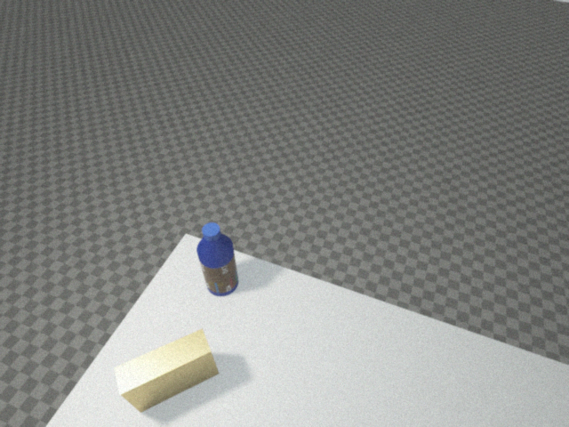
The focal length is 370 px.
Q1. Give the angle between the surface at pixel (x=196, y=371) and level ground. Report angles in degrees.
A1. 90 deg

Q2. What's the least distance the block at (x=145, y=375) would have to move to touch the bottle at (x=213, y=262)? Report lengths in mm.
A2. 112 millimeters

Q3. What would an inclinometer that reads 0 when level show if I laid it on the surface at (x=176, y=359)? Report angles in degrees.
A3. 0 deg

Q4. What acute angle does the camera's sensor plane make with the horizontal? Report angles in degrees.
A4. 41 deg

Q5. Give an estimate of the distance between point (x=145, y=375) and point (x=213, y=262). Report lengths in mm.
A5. 203 millimeters

